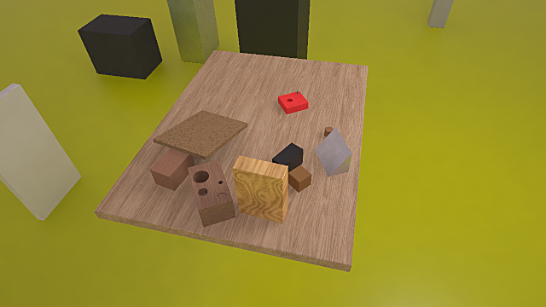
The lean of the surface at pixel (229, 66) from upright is 90°.
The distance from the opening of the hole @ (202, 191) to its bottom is 15 mm.
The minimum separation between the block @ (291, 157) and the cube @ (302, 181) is 14 mm.
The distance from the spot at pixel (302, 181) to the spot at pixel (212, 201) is 214 mm.
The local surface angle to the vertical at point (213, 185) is 89°.
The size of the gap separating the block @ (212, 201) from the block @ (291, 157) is 125 mm.
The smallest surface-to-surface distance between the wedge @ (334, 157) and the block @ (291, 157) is 48 mm.
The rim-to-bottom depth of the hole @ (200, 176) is 39 mm.
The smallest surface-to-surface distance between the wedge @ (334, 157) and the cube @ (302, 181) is 53 mm.
